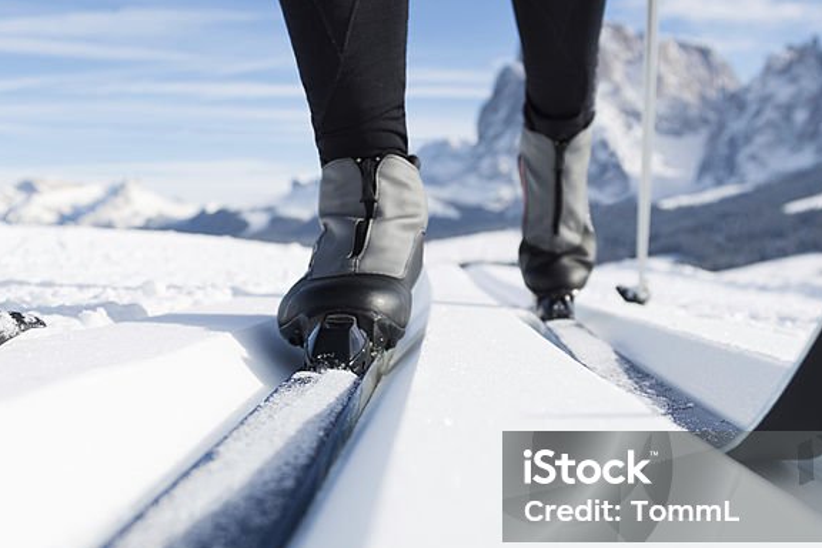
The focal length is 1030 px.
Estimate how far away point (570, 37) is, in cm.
90.4
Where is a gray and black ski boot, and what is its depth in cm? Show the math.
Pixel: (360, 261)
Edges: (327, 367), (393, 153)
Size in pixels = √((393 - 327)² + (367 - 153)²) = 224 px
Real size ≈ 18.0 cm
Depth = focal length · real size / size in pixels = 1030 · 18.0 / 224 = 82.8 cm
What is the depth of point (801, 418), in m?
0.777
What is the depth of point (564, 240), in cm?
91.5
